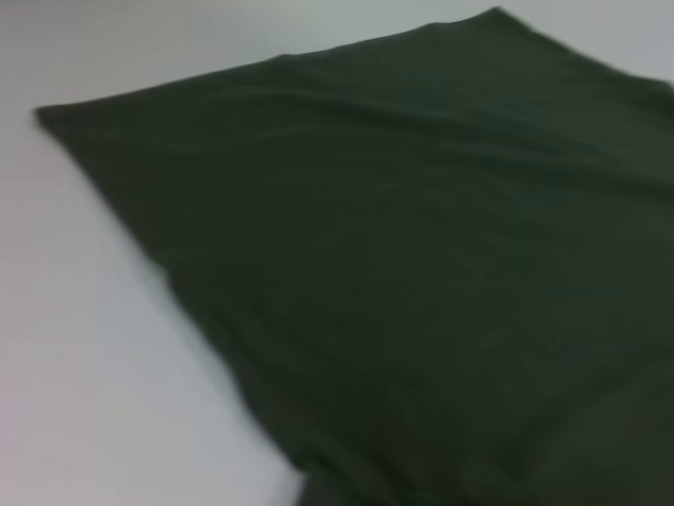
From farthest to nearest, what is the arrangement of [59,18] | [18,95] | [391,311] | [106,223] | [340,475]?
[59,18] → [18,95] → [106,223] → [391,311] → [340,475]

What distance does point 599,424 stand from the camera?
1.066ft

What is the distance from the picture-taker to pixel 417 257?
1.424 feet

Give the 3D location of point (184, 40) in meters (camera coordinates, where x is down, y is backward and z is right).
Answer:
(-0.221, -0.706, -0.159)

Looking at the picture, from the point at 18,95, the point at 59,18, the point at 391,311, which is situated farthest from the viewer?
the point at 59,18

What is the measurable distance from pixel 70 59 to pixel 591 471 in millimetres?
586

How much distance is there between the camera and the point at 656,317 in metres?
0.39

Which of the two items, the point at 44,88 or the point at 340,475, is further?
the point at 44,88

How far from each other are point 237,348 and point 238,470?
0.241ft

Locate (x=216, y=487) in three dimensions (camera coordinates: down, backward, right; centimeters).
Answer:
(10.4, -29.9, -5.3)

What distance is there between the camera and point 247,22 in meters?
0.75

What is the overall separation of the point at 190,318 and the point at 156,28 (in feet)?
1.50

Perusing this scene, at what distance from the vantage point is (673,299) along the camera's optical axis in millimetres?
405

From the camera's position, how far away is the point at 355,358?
0.36 meters

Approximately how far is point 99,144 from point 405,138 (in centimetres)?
24.5

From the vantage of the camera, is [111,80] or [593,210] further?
[111,80]

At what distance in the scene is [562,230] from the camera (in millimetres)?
463

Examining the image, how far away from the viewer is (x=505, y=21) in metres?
0.77

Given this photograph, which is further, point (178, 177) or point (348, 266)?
point (178, 177)

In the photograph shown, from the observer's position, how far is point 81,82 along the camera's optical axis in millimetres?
618

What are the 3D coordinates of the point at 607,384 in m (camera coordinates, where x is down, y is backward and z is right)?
(0.067, -0.348, 0.137)

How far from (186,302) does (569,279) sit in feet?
0.77

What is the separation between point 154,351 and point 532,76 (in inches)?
18.72
